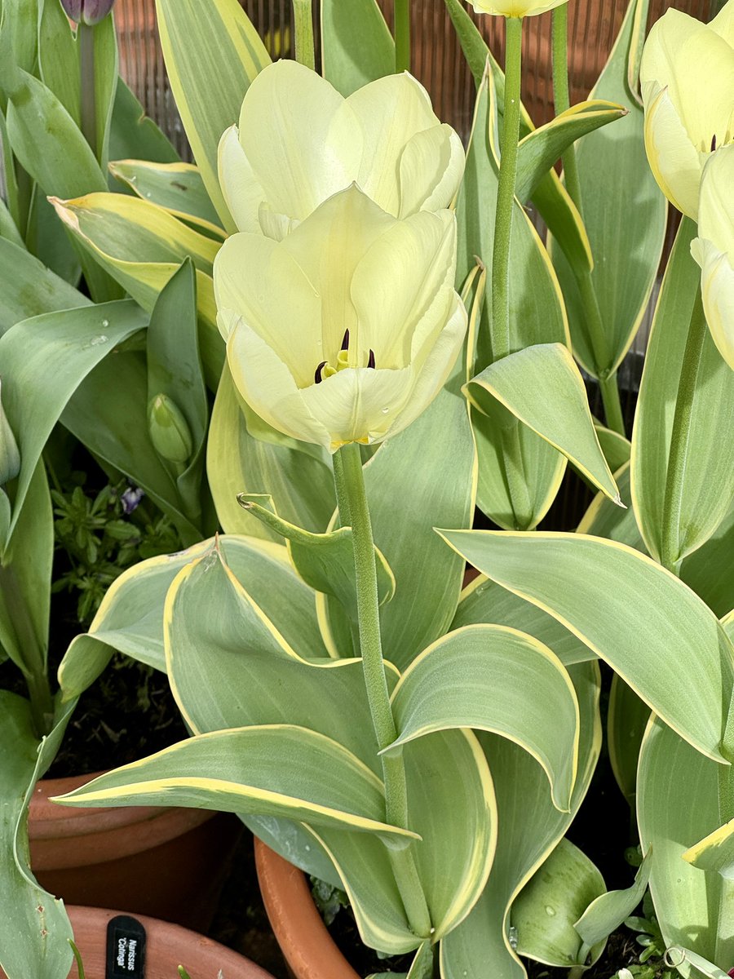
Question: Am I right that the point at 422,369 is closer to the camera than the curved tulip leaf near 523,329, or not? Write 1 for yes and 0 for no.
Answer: 1

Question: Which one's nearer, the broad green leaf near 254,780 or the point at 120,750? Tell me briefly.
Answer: The broad green leaf near 254,780 is nearer.

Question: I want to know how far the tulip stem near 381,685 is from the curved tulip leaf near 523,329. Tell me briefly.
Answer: Estimated: 199 millimeters.

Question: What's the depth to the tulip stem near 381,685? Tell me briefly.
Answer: That's 573 millimeters.

